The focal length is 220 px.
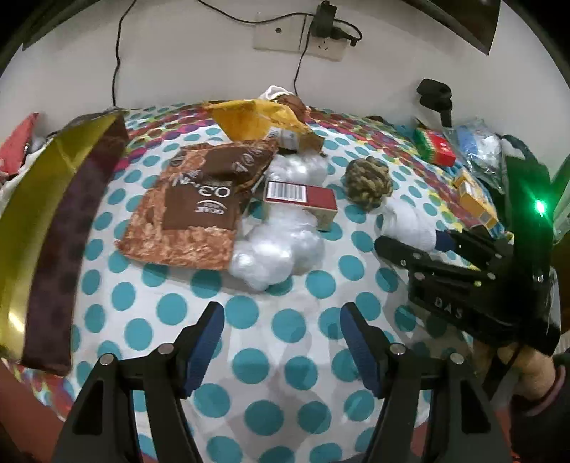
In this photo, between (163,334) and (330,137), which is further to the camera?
(330,137)

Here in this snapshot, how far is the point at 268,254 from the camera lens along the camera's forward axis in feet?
0.442

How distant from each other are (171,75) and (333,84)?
320mm

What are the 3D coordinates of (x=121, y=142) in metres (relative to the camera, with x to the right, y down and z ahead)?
(-0.224, -0.144, 0.219)

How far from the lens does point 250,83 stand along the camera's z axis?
33.3cm

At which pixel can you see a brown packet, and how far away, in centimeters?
(200, 210), 13.8 centimeters

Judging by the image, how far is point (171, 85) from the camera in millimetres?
303

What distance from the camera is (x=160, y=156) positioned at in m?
0.229

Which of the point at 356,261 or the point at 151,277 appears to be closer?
the point at 151,277

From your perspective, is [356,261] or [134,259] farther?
[356,261]

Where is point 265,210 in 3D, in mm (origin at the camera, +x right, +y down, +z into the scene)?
(-13, -28, 173)

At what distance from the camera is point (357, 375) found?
0.125 meters

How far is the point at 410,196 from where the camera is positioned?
9.81 inches

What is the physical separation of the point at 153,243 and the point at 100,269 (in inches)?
2.65

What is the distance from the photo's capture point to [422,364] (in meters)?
0.064

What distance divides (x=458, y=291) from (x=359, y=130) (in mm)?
350

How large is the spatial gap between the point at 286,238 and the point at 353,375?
10.5cm

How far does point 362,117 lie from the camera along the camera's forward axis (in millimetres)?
394
